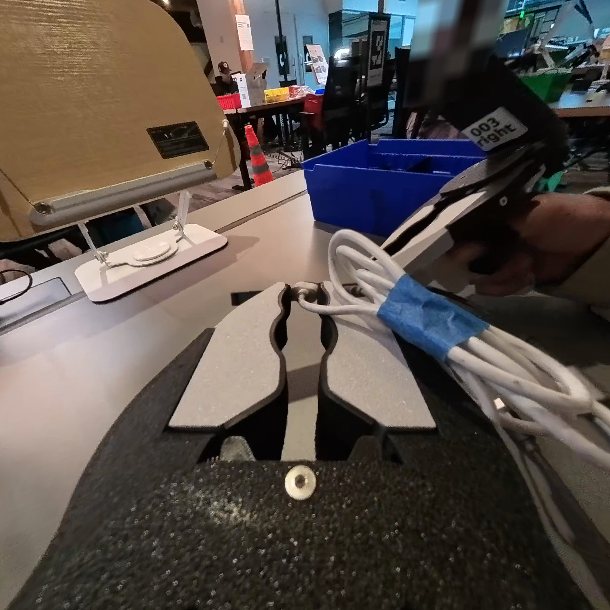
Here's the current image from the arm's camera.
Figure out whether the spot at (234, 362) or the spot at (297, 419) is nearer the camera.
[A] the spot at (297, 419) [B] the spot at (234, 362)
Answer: B
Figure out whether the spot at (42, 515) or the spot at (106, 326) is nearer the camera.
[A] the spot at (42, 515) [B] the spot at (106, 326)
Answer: A
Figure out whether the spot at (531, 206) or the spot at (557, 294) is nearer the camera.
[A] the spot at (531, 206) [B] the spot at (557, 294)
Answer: A
